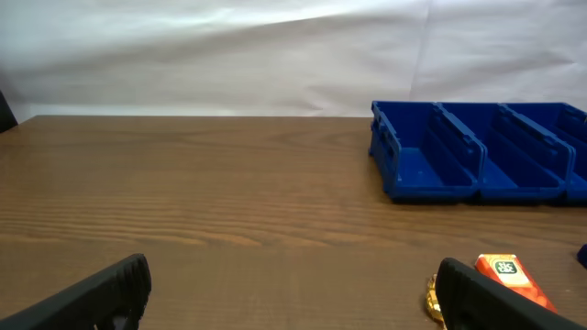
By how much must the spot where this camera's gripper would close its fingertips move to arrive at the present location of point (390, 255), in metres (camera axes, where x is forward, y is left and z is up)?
(0.215, -0.108, -0.058)

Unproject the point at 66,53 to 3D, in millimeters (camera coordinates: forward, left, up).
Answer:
(572, 429, 218)

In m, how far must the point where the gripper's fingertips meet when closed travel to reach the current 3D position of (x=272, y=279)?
0.21

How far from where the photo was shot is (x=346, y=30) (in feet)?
1.73

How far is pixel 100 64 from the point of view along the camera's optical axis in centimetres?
58.1

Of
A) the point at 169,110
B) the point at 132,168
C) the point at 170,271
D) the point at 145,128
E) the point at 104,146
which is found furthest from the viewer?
the point at 169,110

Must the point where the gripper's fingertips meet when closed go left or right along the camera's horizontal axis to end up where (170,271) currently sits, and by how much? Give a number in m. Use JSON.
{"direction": "left", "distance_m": 0.118}

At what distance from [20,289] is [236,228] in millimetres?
209

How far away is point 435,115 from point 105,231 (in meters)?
0.47

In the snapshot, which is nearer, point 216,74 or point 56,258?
point 56,258

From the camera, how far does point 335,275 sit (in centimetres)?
29.1

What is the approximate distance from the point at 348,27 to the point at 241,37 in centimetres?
19.2

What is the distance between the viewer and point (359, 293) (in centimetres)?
27.3

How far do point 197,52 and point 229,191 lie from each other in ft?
1.00

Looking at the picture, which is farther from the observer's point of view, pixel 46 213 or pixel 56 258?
pixel 46 213

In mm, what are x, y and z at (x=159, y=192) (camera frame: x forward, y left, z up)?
(405, 175, -37)

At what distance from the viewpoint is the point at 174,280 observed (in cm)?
28.8

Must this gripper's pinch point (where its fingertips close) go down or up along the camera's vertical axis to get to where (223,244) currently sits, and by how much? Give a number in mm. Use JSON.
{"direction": "down", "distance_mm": 51}

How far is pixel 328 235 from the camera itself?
33.7cm

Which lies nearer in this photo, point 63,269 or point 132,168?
point 63,269

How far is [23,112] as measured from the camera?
0.64 m

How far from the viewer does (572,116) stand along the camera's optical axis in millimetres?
431

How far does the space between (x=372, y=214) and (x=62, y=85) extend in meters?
0.65

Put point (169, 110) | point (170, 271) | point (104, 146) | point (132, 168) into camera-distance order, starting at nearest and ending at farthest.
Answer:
point (170, 271) < point (132, 168) < point (104, 146) < point (169, 110)

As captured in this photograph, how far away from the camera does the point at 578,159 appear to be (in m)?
0.42

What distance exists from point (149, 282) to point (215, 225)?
0.26 metres

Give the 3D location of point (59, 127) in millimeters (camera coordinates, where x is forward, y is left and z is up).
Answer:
(586, 453, 76)
